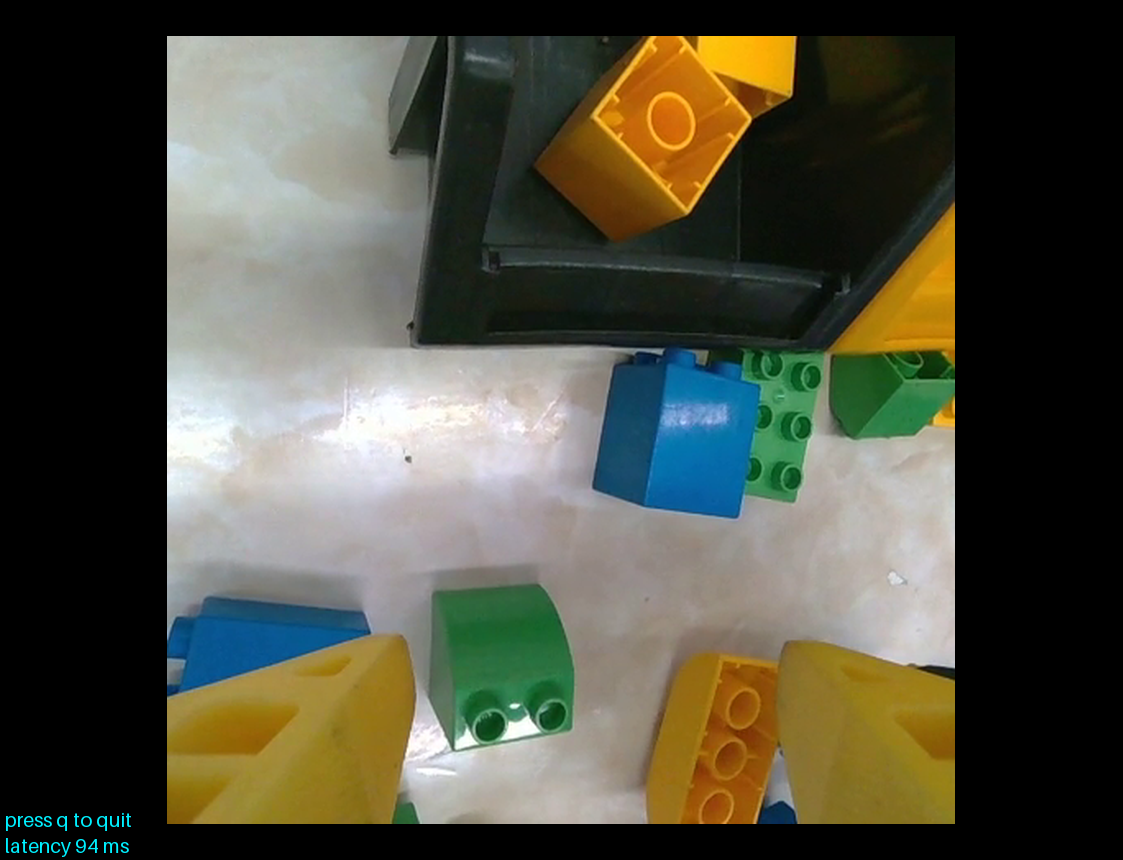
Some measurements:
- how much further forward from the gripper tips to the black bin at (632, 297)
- I'd say 8.6 centimeters.
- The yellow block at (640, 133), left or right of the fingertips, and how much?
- Should be 1.0 centimeters right.
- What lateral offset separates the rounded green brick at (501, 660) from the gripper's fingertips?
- About 2.3 centimeters left, I think.
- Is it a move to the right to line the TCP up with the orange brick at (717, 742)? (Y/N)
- Y.
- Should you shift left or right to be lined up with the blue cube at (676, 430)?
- Easy: right.
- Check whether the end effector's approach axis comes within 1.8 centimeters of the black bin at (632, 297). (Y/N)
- N.
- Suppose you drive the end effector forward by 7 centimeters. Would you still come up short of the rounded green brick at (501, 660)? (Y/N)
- N.
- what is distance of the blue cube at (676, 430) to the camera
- I'd estimate 17.2 centimeters.
